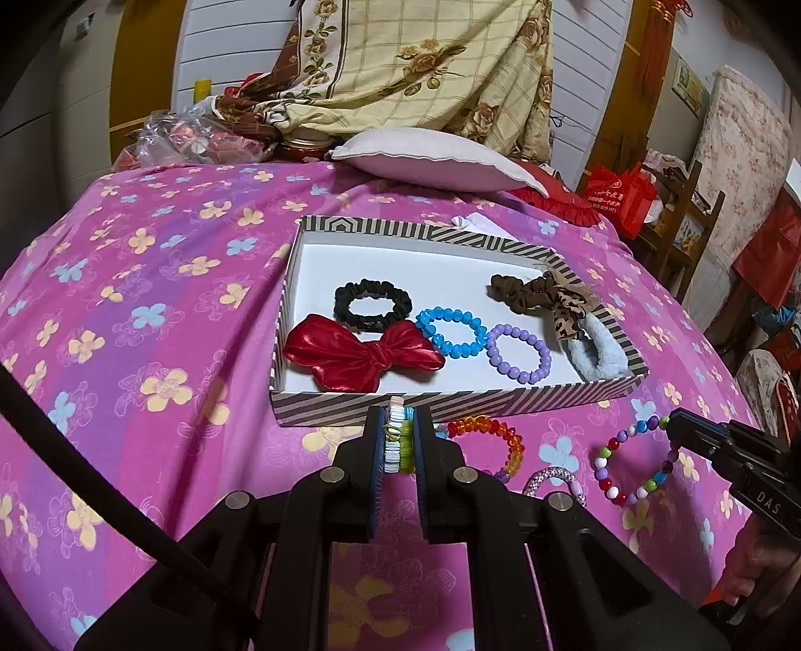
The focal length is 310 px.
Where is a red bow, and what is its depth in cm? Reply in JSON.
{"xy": [343, 362], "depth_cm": 19.6}
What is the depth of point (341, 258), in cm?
32.1
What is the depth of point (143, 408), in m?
0.155
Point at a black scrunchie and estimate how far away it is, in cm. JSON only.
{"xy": [368, 288], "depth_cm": 27.5}
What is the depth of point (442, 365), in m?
0.210
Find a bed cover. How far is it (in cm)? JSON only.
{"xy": [137, 319], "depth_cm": 20.4}
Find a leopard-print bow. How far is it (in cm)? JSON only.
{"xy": [551, 292], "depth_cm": 30.5}
